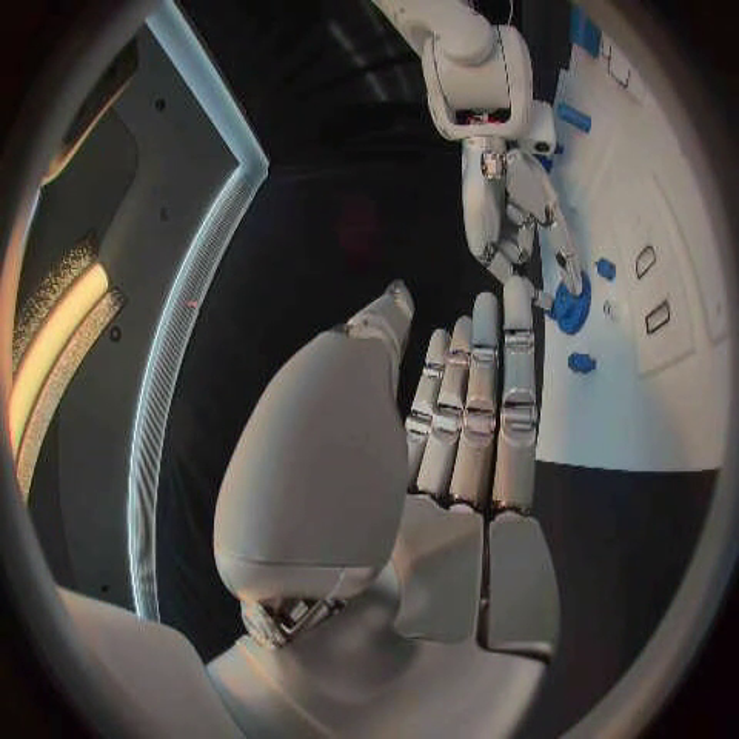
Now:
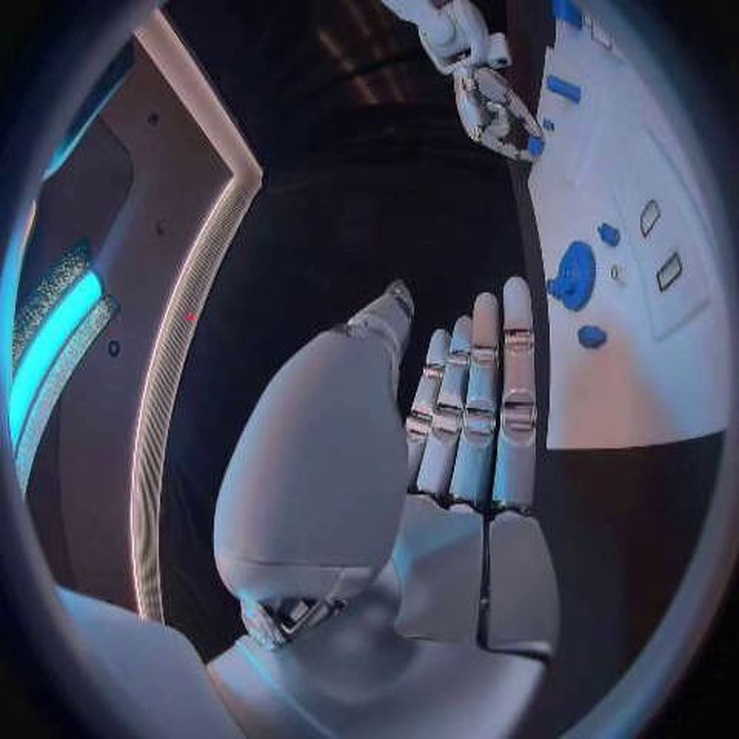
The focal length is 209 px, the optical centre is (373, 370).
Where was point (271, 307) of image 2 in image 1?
[273, 300]
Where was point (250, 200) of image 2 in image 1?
[255, 190]
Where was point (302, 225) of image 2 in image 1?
[306, 219]
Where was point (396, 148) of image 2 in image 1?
[402, 147]
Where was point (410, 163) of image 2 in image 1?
[416, 163]
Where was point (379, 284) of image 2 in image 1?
[379, 284]
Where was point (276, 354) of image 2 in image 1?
[277, 348]
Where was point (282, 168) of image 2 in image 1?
[287, 160]
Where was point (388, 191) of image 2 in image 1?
[393, 190]
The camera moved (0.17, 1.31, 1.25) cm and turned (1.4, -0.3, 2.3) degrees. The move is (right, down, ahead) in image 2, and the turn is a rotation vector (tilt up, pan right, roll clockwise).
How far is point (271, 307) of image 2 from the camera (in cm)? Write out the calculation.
Same point in image 1: (273, 300)
Lens distortion: too large to triangulate
Estimated depth ≈ 85.9 cm
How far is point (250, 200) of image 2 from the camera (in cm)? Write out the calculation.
Same point in image 1: (255, 190)
Lens distortion: too large to triangulate
Estimated depth ≈ 124.4 cm
